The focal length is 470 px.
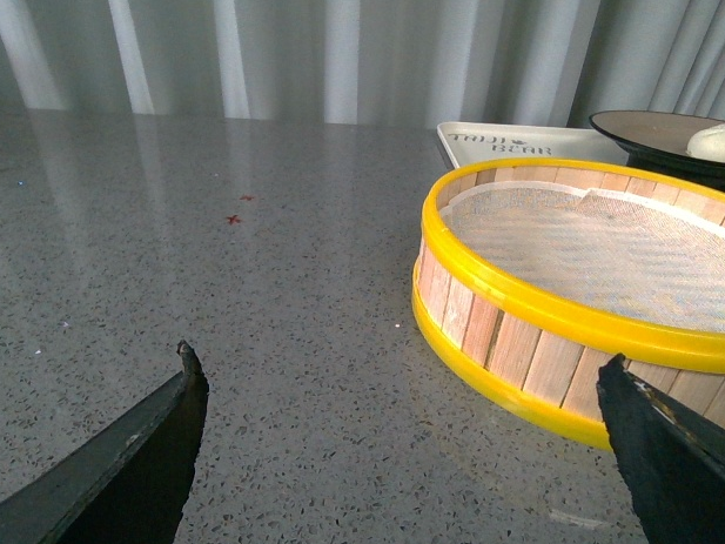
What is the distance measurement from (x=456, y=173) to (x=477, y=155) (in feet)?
0.973

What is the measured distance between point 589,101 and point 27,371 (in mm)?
773

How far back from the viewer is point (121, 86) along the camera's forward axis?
68.1 cm

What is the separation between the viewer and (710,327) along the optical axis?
0.251m

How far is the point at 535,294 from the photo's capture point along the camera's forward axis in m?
0.201

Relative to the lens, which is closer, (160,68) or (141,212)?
(141,212)

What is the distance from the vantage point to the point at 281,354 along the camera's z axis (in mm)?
257

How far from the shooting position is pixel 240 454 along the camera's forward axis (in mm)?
200

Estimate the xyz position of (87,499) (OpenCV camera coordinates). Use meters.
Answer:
(-0.037, 0.031, 0.061)

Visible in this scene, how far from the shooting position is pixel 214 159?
53.4 centimetres

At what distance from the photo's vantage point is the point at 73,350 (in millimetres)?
250

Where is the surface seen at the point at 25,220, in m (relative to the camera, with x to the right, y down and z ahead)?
(-0.280, -0.043, 0.383)

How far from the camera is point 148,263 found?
0.332m

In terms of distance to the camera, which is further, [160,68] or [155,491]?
[160,68]

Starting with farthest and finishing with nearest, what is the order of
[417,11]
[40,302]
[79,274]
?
[417,11], [79,274], [40,302]

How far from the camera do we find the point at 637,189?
14.05 inches

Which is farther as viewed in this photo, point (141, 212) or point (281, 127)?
point (281, 127)

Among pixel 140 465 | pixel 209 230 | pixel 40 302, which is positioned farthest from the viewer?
pixel 209 230

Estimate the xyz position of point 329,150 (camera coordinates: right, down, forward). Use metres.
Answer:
(-0.041, -0.149, 0.582)

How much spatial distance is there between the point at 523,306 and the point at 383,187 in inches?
11.81

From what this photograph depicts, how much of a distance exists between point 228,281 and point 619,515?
25.2 centimetres

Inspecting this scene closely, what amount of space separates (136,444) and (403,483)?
0.145 meters

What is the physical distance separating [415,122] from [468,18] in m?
0.157
